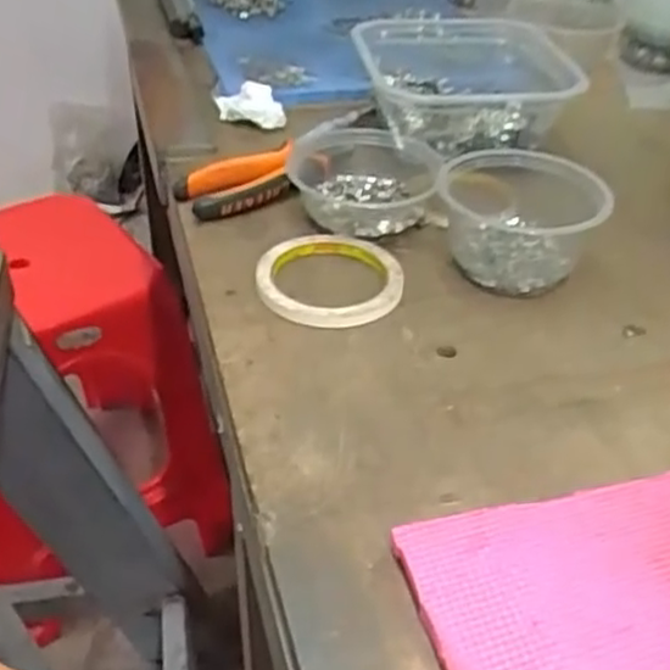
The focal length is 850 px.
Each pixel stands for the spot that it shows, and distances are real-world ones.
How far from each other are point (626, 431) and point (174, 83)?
0.56 metres

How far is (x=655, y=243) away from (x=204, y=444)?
2.795 ft

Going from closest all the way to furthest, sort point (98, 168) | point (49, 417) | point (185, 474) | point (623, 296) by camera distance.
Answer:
point (623, 296), point (49, 417), point (185, 474), point (98, 168)

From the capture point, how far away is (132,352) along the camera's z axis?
1.00 metres

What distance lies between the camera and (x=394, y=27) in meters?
0.77

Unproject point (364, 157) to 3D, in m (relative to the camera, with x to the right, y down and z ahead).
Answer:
(0.024, -0.140, 0.680)

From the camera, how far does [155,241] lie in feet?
3.77

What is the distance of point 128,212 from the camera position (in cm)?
164.5

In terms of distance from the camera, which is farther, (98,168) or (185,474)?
(98,168)

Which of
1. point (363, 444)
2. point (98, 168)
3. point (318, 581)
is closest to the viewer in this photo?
point (318, 581)

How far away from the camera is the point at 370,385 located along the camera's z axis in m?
0.50

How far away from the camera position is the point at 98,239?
3.425 ft

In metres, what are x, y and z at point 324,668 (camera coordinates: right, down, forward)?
(-0.004, 0.141, 0.356)

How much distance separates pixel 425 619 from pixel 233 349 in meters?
0.21

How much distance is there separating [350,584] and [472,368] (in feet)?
0.60

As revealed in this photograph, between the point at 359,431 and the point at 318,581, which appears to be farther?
the point at 359,431

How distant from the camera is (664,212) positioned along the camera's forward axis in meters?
0.67

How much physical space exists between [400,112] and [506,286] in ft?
0.66

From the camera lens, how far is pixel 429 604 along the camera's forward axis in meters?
0.37

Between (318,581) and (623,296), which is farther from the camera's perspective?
(623,296)

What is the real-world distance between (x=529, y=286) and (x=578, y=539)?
8.47 inches

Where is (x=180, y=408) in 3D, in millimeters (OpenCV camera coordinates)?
(-229, 110, 1275)

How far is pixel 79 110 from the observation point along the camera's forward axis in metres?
1.59
